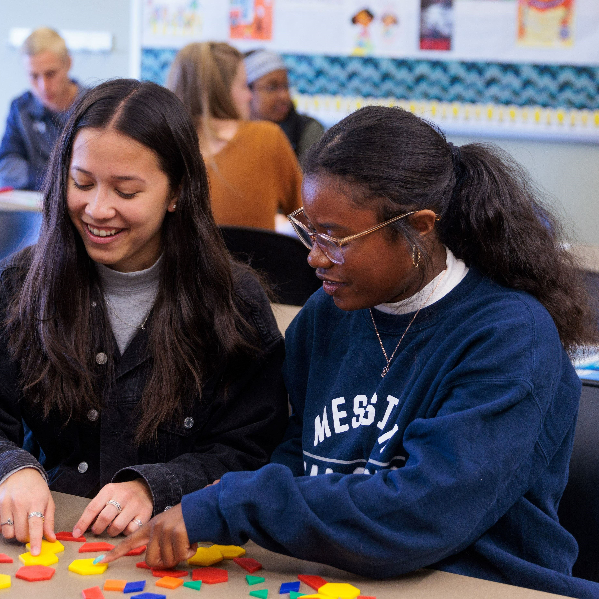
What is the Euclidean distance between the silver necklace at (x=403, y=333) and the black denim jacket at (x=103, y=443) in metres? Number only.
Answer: 0.41
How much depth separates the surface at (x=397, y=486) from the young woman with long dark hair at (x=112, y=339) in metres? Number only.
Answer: 0.33
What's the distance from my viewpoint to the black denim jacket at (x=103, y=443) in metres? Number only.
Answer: 1.81
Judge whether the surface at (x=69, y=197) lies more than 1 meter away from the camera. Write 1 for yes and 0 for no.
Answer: 1
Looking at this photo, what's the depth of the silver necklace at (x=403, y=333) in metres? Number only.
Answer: 1.64
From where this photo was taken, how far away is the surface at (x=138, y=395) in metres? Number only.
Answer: 1.79
